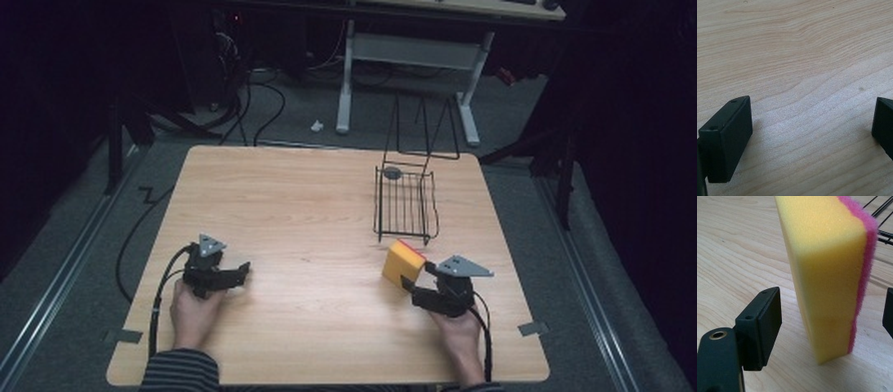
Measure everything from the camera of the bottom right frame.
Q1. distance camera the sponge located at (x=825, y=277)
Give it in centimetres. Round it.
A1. The camera is 6 cm from the sponge located at (x=825, y=277).

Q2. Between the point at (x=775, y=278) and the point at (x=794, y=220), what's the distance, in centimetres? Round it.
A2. ~14 cm

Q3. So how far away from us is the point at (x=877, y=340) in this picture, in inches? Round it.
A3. I'd say 5 in.

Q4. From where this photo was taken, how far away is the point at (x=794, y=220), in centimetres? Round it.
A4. Depth: 7 cm.

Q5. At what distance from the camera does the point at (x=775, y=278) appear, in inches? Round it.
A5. It's 8 in away.

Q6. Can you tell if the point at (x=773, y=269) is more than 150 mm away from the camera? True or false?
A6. true

